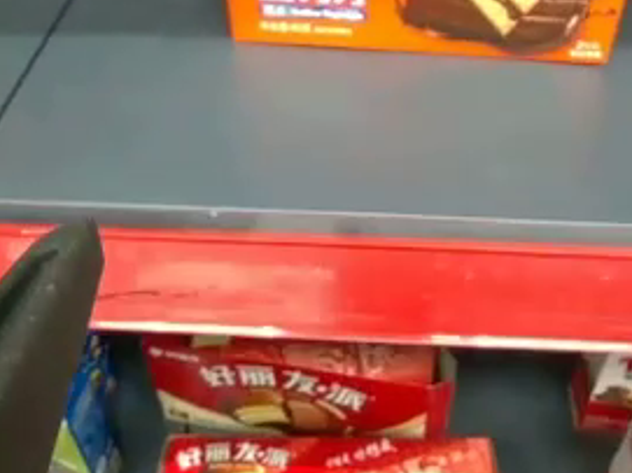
Prompt: What's the distance from my viewpoint to the point at column 117, row 101?
Response: The depth is 0.336 m.

Prompt: What's the distance from my viewpoint to the point at column 75, row 201?
Response: The depth is 0.289 m.

Prompt: What's the distance from my viewpoint to the point at column 581, row 22?
Response: The depth is 0.326 m.

Prompt: What's the distance from my viewpoint to the point at column 528, row 306?
Response: The depth is 0.272 m.

Prompt: What's the distance from my viewpoint to the point at column 283, row 408?
Response: The depth is 0.620 m.

Prompt: What's the distance from my viewpoint to the point at column 572, row 26?
Response: The depth is 0.329 m.

